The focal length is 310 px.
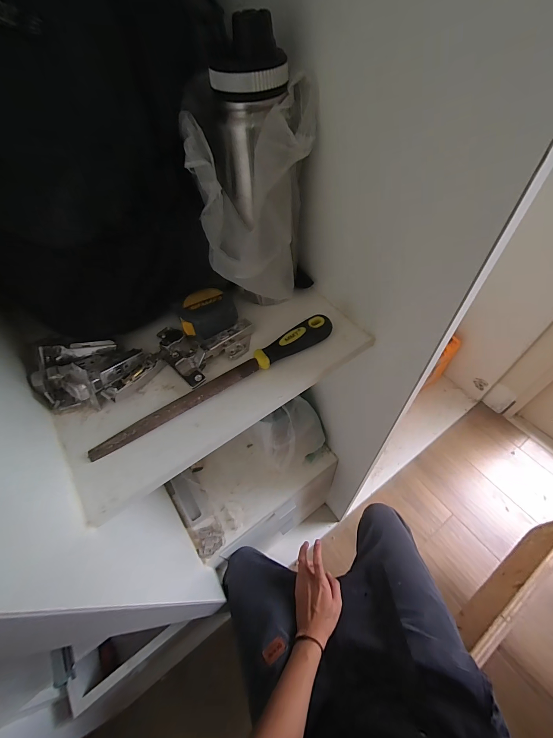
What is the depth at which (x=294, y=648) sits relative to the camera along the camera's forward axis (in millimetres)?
516

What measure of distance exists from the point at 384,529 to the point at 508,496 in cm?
79.0

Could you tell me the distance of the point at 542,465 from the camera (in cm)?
118.5

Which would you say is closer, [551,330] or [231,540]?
[231,540]

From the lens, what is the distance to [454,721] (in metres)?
0.428

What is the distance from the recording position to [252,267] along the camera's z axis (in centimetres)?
32.7

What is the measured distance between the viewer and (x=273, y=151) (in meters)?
0.284

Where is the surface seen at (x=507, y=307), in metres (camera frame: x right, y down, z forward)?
(0.749, -0.200, 1.014)

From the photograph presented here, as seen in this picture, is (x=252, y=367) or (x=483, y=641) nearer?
(x=252, y=367)

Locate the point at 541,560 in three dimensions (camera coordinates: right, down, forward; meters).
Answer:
(0.536, 0.387, 0.632)

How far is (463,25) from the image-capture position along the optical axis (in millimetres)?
279

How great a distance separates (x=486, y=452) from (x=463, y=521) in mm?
297

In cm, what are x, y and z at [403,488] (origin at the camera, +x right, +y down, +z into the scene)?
(47.1, 44.5, 116.1)

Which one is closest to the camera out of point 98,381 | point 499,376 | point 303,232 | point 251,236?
point 251,236

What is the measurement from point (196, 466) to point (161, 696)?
2.258 ft

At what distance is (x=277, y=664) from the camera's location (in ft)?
1.658

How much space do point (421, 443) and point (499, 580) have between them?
0.555 m

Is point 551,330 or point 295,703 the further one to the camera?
point 551,330

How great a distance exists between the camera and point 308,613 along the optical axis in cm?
56.0

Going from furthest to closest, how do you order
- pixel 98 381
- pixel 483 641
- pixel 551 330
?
1. pixel 551 330
2. pixel 483 641
3. pixel 98 381

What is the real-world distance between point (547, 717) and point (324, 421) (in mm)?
939

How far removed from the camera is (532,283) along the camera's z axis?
918 millimetres

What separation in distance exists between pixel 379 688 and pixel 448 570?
2.245ft
